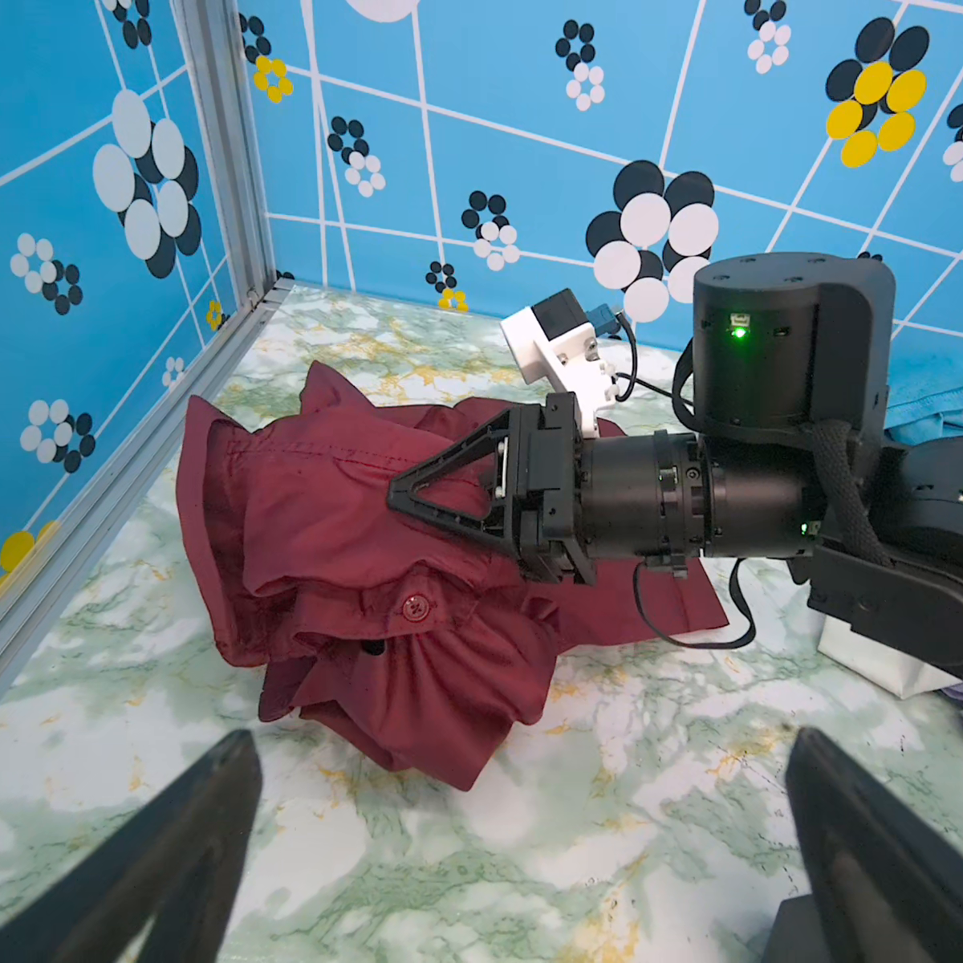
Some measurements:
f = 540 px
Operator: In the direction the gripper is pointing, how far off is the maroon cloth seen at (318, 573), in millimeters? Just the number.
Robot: 134
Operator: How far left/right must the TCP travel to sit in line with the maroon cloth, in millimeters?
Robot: left: 87
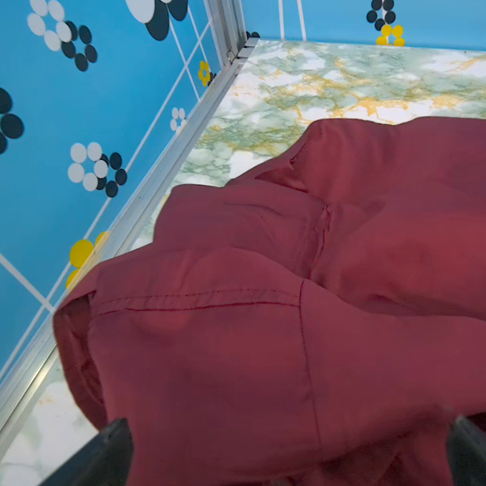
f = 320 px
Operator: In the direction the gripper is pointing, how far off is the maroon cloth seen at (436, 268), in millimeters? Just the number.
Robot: 87
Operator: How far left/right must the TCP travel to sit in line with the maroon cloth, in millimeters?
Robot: right: 82
